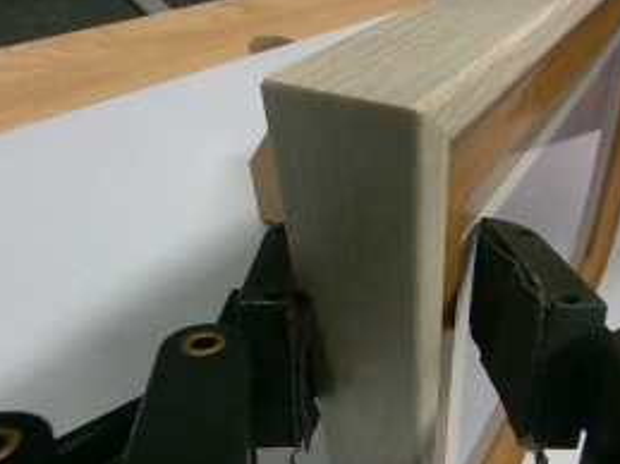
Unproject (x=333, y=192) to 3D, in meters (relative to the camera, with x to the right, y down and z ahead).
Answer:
(0.004, -0.006, 0.076)

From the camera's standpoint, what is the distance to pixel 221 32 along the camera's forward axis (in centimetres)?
43.5

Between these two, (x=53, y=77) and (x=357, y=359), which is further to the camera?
(x=53, y=77)

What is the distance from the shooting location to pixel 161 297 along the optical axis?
9.62 inches

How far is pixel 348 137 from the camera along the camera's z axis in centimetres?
7.0

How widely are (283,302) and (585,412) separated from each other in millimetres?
48

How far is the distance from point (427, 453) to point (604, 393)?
3.6 centimetres

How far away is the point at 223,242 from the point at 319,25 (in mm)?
286

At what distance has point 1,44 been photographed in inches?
50.69

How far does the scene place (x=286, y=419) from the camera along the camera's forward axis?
81 mm

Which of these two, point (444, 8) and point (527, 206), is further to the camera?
point (527, 206)

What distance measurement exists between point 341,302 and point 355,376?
0.050 feet

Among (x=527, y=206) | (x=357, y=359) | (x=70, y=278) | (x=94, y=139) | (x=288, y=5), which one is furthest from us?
(x=288, y=5)

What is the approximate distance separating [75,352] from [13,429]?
174 millimetres

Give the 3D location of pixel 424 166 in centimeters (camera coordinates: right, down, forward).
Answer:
(1.5, -0.8, 6.5)

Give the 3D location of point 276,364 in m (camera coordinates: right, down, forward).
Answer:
(-0.005, 0.020, 0.079)

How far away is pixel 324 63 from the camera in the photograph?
0.259 feet

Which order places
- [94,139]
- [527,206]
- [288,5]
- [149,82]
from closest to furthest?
[527,206]
[94,139]
[149,82]
[288,5]

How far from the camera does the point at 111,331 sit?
0.752 ft

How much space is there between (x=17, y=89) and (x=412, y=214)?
34.5 cm

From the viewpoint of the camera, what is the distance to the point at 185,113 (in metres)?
0.332

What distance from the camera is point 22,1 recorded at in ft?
4.650

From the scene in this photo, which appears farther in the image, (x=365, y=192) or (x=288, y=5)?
(x=288, y=5)
